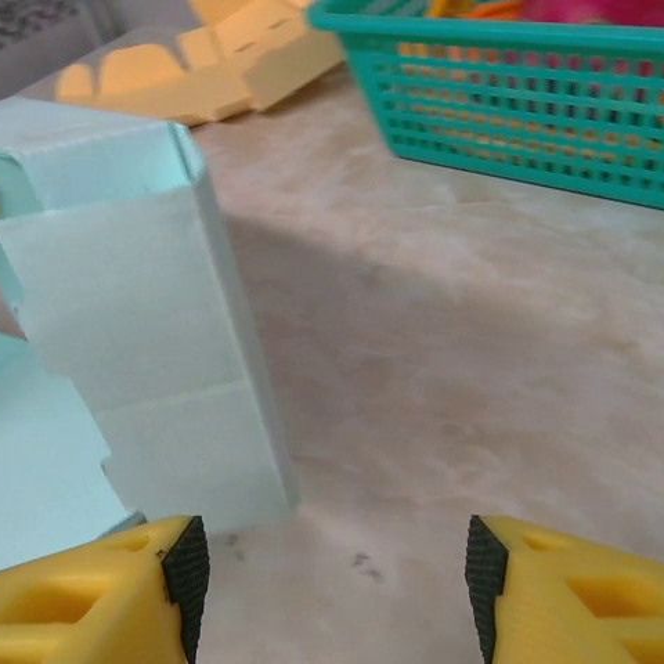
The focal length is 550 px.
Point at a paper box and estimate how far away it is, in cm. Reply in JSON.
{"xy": [108, 234], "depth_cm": 10.3}
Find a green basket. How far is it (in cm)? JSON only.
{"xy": [646, 116], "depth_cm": 26.2}
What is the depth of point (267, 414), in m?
0.131
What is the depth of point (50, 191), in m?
0.121
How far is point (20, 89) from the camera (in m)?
0.707
